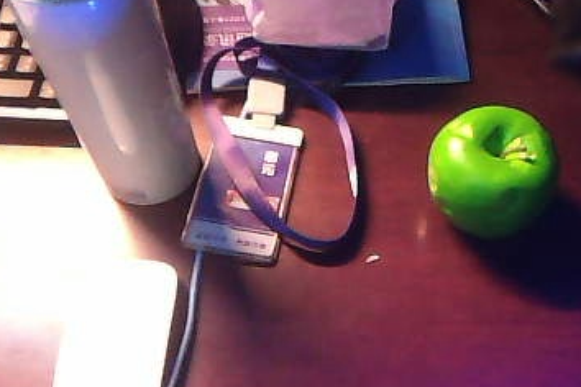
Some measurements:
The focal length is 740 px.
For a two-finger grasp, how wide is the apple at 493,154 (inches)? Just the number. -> 3.1
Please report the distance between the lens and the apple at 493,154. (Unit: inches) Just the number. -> 17.6
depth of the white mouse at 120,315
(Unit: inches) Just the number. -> 17.3
